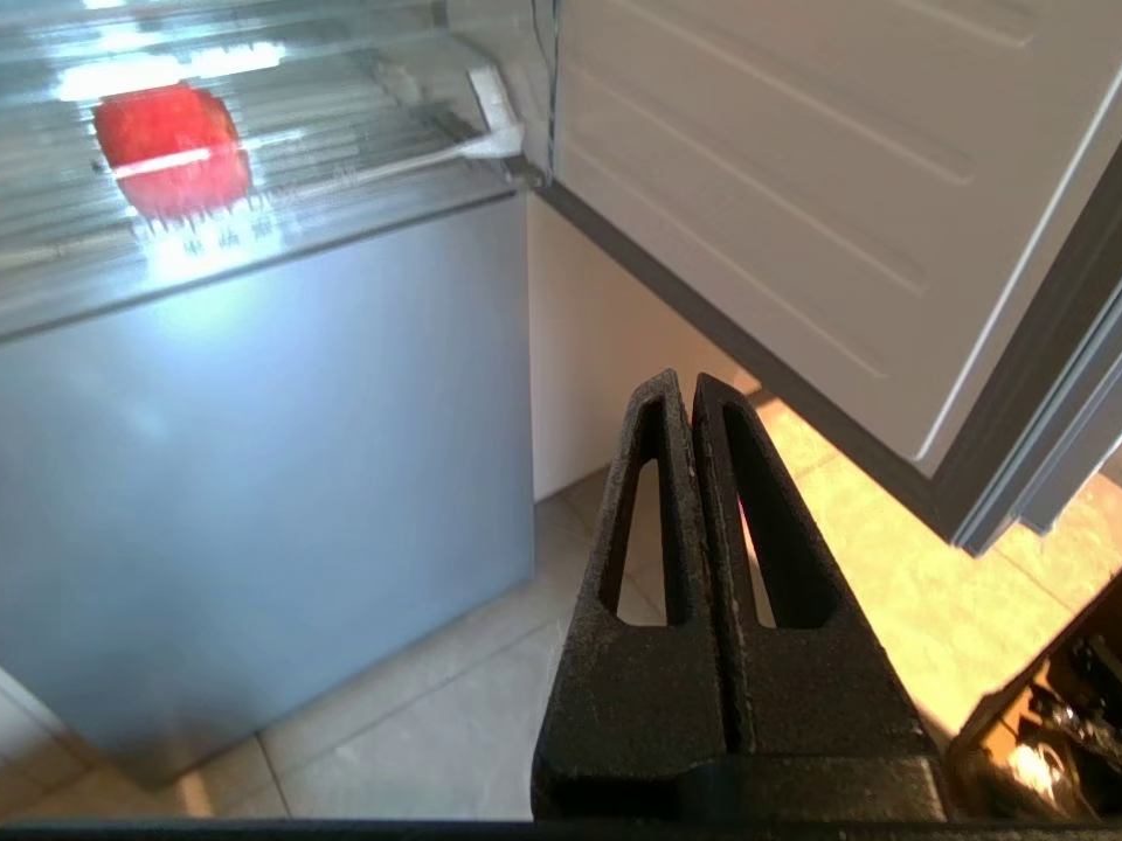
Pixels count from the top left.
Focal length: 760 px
How much is the width of the red fruit @ (172, 140)? Answer in millimeters. Number only.
=> 71
